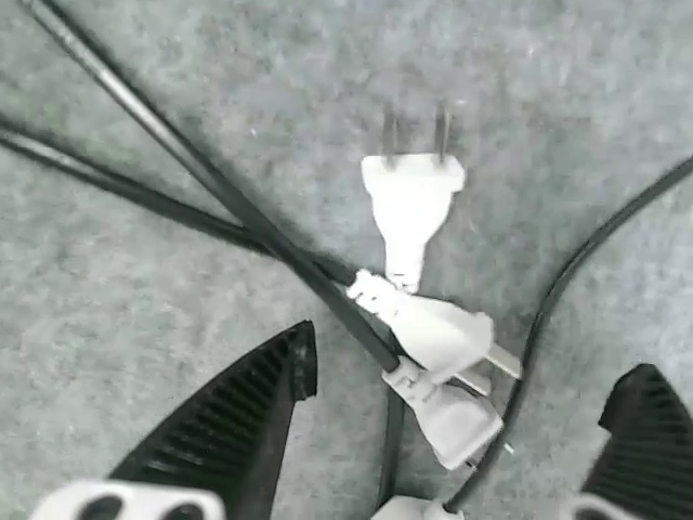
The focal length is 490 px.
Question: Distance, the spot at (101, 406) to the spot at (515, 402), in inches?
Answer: 4.9 in

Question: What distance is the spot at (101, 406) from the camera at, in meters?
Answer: 0.141 m

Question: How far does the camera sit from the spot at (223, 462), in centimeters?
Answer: 8.4 cm

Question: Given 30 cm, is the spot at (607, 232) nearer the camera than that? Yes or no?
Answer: yes

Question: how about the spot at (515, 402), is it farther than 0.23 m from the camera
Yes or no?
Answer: no

